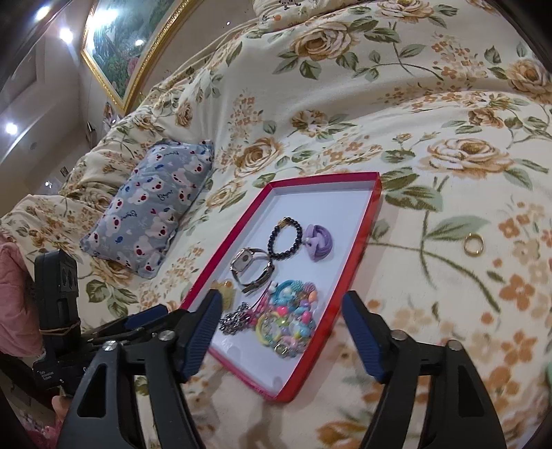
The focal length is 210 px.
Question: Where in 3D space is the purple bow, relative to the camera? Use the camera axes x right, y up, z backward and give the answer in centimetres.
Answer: (4.4, -0.1, -24.6)

